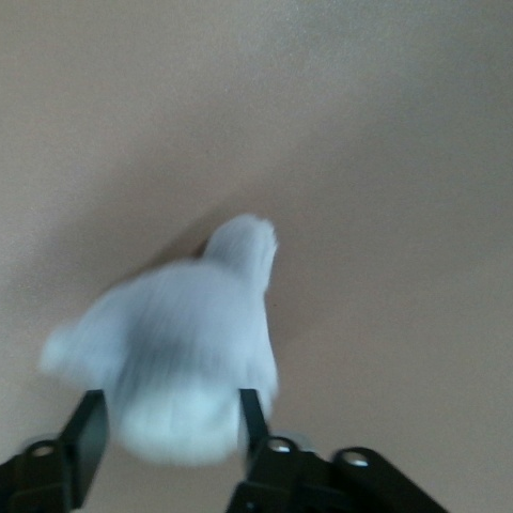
Is a white plush in the frame?

Yes

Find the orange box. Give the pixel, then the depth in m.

This photo doesn't show any orange box.

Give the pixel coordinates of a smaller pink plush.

I don't see a smaller pink plush.

